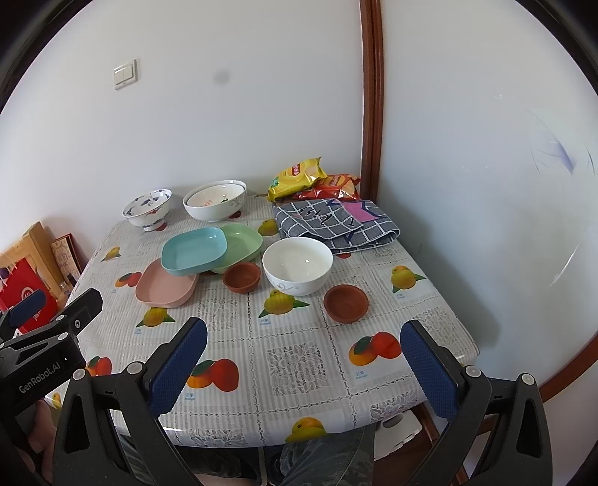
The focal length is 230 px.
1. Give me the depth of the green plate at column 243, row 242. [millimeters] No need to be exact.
The green plate at column 243, row 242 is at a depth of 530 millimeters.
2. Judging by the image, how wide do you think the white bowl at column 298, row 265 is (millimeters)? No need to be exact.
The white bowl at column 298, row 265 is roughly 117 millimeters across.
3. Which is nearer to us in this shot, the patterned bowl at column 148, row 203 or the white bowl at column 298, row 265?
Of the white bowl at column 298, row 265 and the patterned bowl at column 148, row 203, the one nearer the lens is the white bowl.
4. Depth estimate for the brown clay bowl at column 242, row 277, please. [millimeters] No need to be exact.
Looking through the camera, the brown clay bowl at column 242, row 277 is about 428 millimeters away.
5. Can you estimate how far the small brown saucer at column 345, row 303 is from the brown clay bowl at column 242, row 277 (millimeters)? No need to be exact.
The segment joining the brown clay bowl at column 242, row 277 and the small brown saucer at column 345, row 303 has a length of 199 millimeters.
